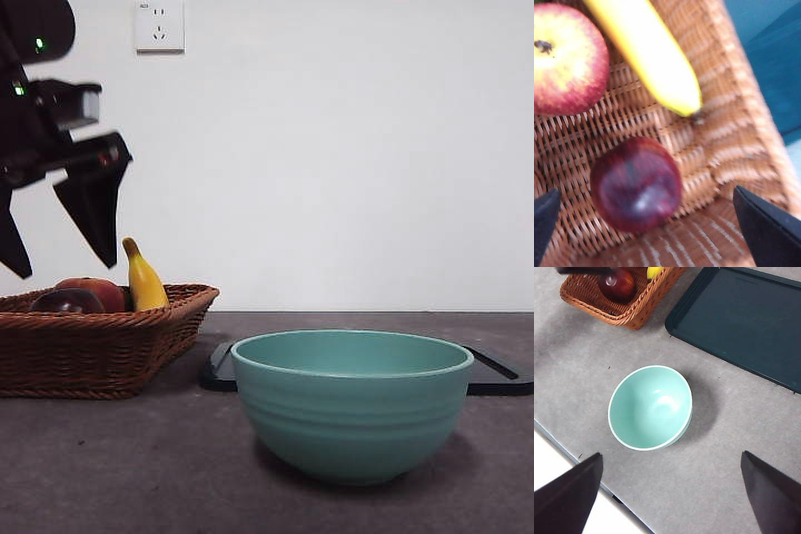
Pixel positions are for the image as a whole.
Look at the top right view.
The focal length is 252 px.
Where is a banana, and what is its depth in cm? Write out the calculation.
Pixel: (643, 53)
Edges: (629, 64), (671, 33)
Size in pixels = sqrt((671 - 629)^2 + (64 - 33)^2) = 52 px
True size: about 3.8 cm
Depth = focal length * true size / size in pixels = 252 * 3.8 / 52 = 18.4 cm
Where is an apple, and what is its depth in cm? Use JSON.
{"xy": [550, 57], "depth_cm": 14.2}
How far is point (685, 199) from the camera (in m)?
0.210
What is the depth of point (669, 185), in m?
0.151
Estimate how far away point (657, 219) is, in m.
0.151
